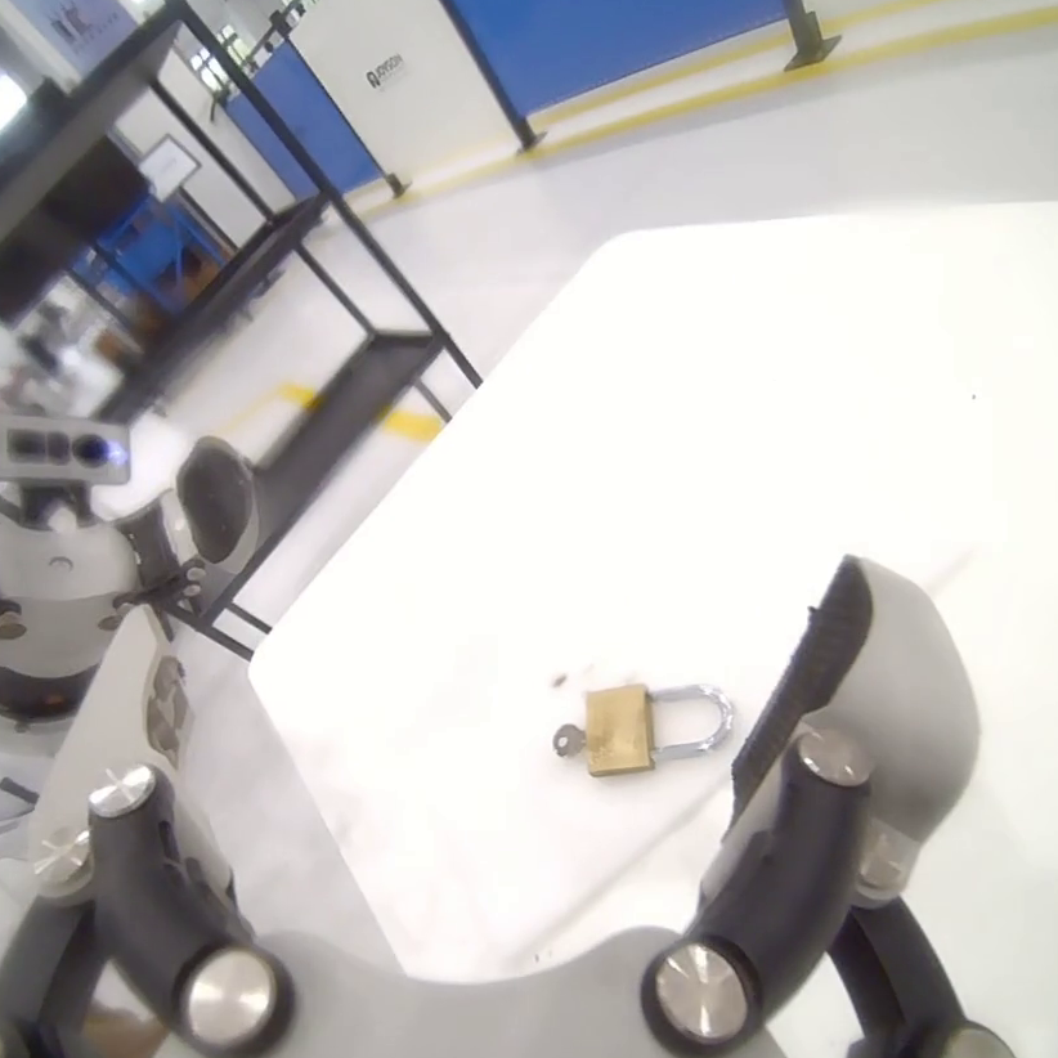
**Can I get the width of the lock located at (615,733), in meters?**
It's about 0.044m across.

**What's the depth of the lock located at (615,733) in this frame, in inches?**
That's 12.7in.

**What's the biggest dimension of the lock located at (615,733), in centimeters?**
9.7cm or so.

